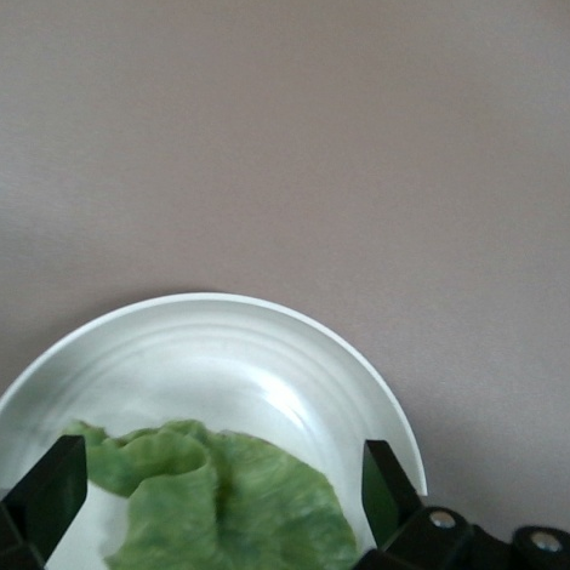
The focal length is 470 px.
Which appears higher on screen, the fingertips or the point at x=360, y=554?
the fingertips
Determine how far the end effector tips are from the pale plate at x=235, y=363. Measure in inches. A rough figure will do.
2
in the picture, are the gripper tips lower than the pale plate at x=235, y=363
yes
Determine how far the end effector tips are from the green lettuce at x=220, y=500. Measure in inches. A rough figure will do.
2
